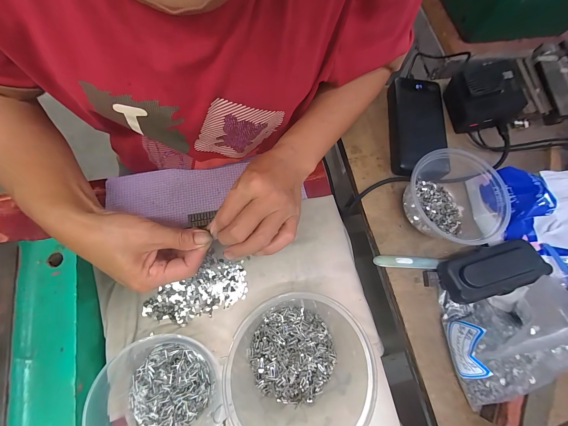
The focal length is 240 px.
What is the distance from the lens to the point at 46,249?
256 mm

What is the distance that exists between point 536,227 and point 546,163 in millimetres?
134

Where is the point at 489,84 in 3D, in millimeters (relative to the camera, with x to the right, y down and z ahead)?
(271, -170, 317)

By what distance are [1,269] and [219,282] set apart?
209 mm

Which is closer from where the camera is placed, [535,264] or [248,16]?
[248,16]

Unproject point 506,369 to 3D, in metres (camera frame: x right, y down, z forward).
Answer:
(0.224, 0.157, 0.241)

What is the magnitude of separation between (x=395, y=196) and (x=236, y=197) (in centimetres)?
22.9

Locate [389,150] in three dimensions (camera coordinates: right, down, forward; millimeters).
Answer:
(153, -91, 350)

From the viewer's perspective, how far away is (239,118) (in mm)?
244

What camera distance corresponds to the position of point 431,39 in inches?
18.85

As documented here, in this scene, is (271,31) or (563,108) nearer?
(271,31)

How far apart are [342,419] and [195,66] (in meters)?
0.392

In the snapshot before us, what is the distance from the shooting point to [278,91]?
228 mm

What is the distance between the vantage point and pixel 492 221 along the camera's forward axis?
30.5 centimetres

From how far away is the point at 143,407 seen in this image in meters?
0.255

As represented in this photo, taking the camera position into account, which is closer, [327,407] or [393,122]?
[327,407]

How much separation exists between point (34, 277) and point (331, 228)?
0.338 metres

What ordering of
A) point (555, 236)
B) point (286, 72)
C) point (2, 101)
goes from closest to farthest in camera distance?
point (286, 72)
point (2, 101)
point (555, 236)

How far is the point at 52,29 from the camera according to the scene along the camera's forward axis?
0.172 m

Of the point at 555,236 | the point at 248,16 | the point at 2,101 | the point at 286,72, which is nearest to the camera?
the point at 248,16

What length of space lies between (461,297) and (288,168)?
23.8 cm

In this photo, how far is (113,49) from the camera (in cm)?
18.0

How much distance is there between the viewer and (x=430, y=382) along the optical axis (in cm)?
26.4
